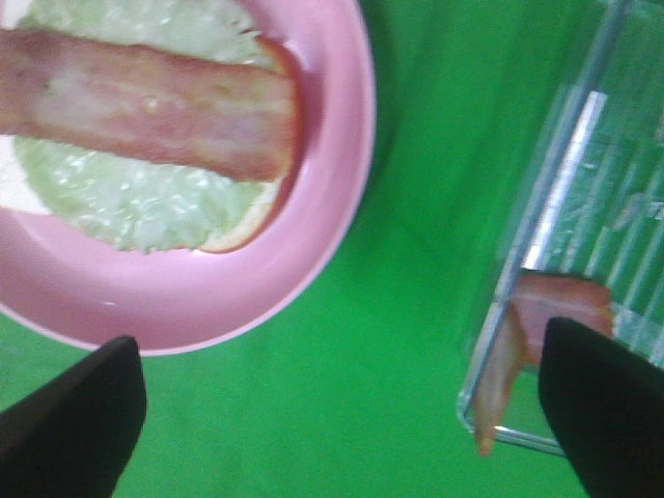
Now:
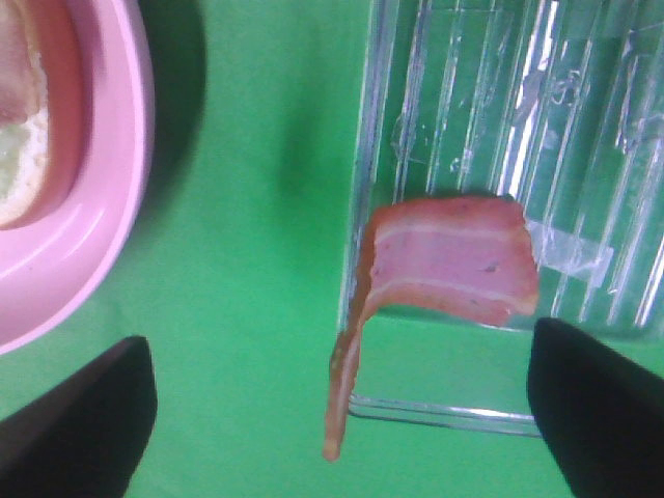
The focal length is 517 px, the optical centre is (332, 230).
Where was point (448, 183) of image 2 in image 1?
[554, 265]
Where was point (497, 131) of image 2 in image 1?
[599, 232]
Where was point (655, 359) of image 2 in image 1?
out of view
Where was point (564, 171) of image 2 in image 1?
[645, 269]
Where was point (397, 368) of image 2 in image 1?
hidden
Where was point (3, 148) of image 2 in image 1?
[249, 198]
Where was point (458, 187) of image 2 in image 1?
[563, 269]
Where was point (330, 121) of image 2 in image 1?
[473, 207]
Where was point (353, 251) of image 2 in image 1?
[469, 305]
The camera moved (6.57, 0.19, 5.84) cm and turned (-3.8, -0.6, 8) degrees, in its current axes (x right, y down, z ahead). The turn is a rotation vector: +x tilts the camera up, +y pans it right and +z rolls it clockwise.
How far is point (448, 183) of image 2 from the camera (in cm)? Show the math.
Same point in image 1: (554, 265)
Lens distortion: small
With the camera's turn undone = (554, 265) rotated by (3.8, 0.6, -8) degrees = (561, 199)
Shift in x = 561 − 448 = 113 px
Pixels from centre = 561 − 332 = 229 px
Depth = (focal length × move right − pixels from centre × move ahead) ÷ shift = (517 × 6.57 − 229 × 5.84) ÷ 113 = (3396.69 − 1337.36) ÷ 113 = 2059.33 ÷ 113 = 18.2 cm
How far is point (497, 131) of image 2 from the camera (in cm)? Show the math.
Same point in image 1: (599, 232)
Lens distortion: small
With the camera's turn undone = (599, 232) rotated by (3.8, 0.6, -8) degrees = (602, 160)
Shift in x = 602 − 497 = 105 px
Pixels from centre = 602 − 332 = 270 px
Depth = (focal length × move right − pixels from centre × move ahead) ÷ shift = (517 × 6.57 − 270 × 5.84) ÷ 105 = (3396.69 − 1576.8) ÷ 105 = 1819.89 ÷ 105 = 17.3 cm
